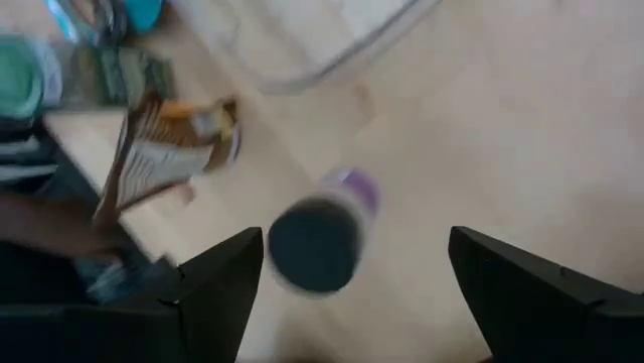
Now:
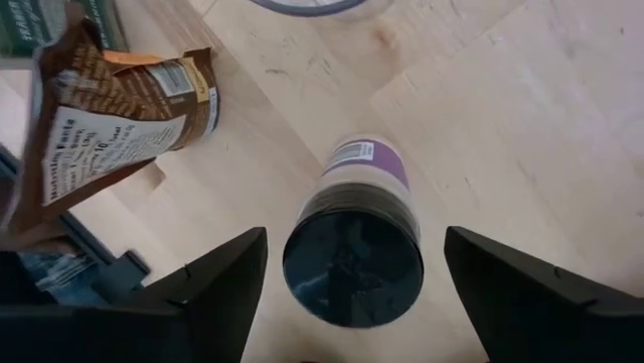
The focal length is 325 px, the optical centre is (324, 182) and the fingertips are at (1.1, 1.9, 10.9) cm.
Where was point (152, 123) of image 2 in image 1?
[190, 151]
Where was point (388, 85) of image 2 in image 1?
[366, 126]
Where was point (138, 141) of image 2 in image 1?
[179, 163]
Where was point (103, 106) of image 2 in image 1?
[159, 138]
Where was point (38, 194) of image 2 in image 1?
[114, 198]
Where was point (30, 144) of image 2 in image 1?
[115, 164]
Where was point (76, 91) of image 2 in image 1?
[145, 129]
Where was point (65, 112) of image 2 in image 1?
[137, 142]
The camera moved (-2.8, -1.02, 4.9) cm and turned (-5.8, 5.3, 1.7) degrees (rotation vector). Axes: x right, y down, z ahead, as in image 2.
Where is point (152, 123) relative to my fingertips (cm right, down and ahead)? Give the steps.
In image 1: (190, 151)
Lens distortion: small
With the camera's turn undone = (190, 151) rotated by (5.8, -5.3, -1.7) degrees = (150, 120)
Shift in y = 120 - 123 = -3 px, too small to triangulate
Depth ≈ 14.3 cm
Right of the camera = (x - centre x) · depth / focal length = (152 - 324) · 14.3 / 325 = -7.6 cm
Down from the camera = (y - centre y) · depth / focal length = (123 - 182) · 14.3 / 325 = -2.6 cm
From the fingertips = (right, down, depth) - fingertips = (-7.6, -2.6, 14.3) - (1.1, 1.9, 10.9) = (-8.7, -4.5, 3.4) cm
Would the fingertips close on that exact spot? no
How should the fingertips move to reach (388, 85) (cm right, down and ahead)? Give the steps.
In image 1: (366, 126)
Lens distortion: small
With the camera's turn undone = (366, 126) rotated by (5.8, -5.3, -1.7) degrees = (334, 91)
Shift in x = 334 - 388 = -54 px
Pixels from centre = 334 - 324 = 10 px
Depth = (focal length · move right - pixels from centre · move ahead) / shift = (325 · (-2.8) - 10 · 4.9) / (-54) = (-910 - 49) / (-54) = -959 / (-54) = 17.8 cm
Right of the camera = (x - centre x) · depth / focal length = (388 - 324) · 17.8 / 325 = 3.5 cm
Down from the camera = (y - centre y) · depth / focal length = (85 - 182) · 17.8 / 325 = -5.3 cm
From the fingertips = (right, down, depth) - fingertips = (3.5, -5.3, 17.8) - (1.1, 1.9, 10.9) = (2.4, -7.2, 6.9) cm
Would the fingertips close on that exact spot? no
